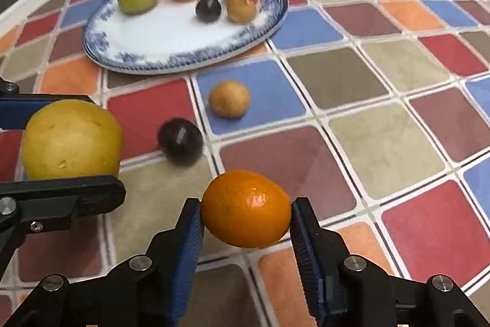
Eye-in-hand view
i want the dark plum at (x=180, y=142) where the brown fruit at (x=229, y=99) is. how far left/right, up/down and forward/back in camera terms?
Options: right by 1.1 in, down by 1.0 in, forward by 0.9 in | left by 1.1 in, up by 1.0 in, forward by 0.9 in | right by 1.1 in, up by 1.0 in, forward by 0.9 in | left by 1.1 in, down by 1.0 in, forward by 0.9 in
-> right by 1.1 in, up by 1.0 in, forward by 0.9 in
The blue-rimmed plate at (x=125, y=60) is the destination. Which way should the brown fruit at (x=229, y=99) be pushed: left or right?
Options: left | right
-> left
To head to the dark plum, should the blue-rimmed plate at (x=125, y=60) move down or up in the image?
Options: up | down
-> down
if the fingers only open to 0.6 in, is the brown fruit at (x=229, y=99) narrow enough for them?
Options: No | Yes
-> No
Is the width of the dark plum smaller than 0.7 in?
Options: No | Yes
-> No
